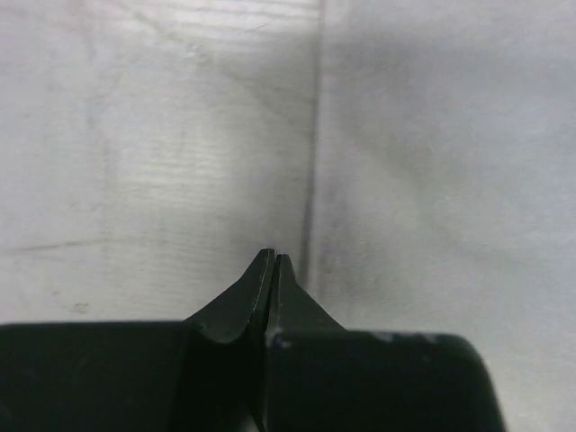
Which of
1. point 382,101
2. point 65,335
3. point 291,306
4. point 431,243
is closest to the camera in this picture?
point 65,335

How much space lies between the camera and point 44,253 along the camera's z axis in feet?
0.506

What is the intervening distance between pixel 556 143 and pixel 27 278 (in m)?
0.224

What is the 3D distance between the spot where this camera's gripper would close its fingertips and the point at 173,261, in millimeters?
45

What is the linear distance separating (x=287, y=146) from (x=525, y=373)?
0.162m

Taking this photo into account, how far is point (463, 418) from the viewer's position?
0.092ft

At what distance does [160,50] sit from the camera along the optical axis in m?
0.122

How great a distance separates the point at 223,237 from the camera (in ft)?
0.491

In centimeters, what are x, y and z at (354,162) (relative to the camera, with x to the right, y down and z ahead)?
(2.5, -2.1, 13.1)

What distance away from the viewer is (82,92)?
0.127 meters

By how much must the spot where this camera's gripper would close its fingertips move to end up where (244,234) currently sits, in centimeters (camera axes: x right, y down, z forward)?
(-1.2, -1.1, -0.1)

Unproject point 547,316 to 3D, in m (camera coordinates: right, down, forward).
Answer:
(0.117, 0.043, 0.157)

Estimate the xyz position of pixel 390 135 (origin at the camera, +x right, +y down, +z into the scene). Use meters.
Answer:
(0.037, -0.030, 0.126)

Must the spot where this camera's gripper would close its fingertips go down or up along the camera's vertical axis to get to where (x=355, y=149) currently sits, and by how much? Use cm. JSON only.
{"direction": "up", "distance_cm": 4.3}

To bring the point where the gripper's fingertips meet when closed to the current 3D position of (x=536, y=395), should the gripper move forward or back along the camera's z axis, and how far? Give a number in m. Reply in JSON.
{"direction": "forward", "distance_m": 0.030}

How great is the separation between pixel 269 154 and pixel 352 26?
0.051 metres

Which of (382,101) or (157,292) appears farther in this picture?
(157,292)

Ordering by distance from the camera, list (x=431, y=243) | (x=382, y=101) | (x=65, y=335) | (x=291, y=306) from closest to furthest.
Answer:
(x=65, y=335), (x=291, y=306), (x=382, y=101), (x=431, y=243)

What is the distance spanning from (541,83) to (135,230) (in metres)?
0.161

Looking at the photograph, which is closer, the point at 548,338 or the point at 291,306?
the point at 291,306

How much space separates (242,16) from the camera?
11.7 centimetres

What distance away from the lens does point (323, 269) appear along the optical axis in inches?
6.01

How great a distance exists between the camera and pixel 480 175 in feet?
0.428

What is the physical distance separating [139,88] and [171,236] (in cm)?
5.9

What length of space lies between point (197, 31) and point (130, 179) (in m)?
0.061

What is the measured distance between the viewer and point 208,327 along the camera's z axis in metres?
0.073

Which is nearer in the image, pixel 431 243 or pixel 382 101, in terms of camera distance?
pixel 382 101
